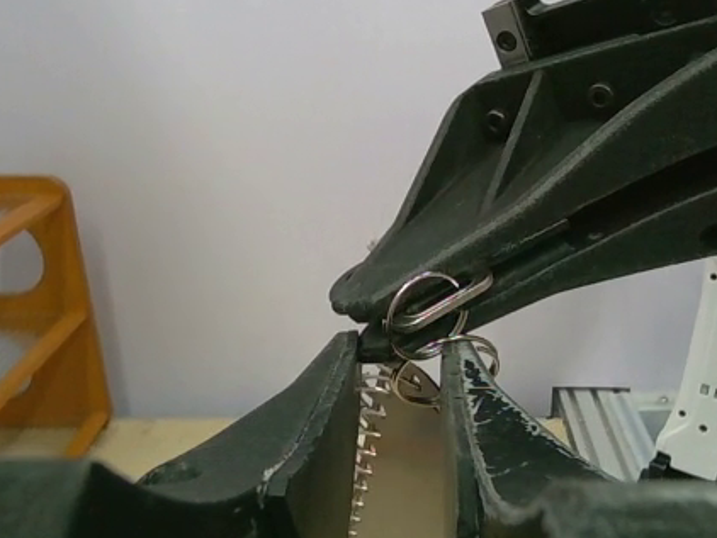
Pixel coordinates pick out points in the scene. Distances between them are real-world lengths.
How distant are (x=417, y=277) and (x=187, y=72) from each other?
64.0 centimetres

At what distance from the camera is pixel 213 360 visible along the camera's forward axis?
2.792 ft

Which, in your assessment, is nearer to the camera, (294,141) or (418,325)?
(418,325)

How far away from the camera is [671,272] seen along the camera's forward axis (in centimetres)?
76.1

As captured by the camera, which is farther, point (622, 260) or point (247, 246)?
point (247, 246)

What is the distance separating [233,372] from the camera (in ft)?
2.805

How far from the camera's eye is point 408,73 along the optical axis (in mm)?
682

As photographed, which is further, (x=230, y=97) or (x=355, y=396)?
(x=230, y=97)

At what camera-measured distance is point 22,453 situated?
79.2cm

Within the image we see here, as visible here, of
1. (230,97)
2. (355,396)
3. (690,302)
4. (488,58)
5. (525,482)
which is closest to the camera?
(525,482)

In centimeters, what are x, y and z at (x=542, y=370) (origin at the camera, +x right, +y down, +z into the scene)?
(23.9, 13.2, 84.1)

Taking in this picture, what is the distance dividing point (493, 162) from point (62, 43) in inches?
26.45

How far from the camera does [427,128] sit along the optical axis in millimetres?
703

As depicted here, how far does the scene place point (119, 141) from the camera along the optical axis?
2.448 ft

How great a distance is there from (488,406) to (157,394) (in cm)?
83.7

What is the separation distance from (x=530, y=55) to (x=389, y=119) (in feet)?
1.776

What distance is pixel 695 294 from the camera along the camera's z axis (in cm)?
76.9

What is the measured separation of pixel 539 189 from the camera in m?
0.130

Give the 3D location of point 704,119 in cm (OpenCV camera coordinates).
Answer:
(6.9, -3.0, 12.3)

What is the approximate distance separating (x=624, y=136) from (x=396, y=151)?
1.967ft

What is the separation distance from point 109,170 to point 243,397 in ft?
1.053

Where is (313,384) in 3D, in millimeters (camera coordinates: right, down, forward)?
(-7, 19, 113)

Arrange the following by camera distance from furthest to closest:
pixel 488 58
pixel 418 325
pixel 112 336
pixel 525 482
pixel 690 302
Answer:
pixel 112 336
pixel 690 302
pixel 488 58
pixel 418 325
pixel 525 482
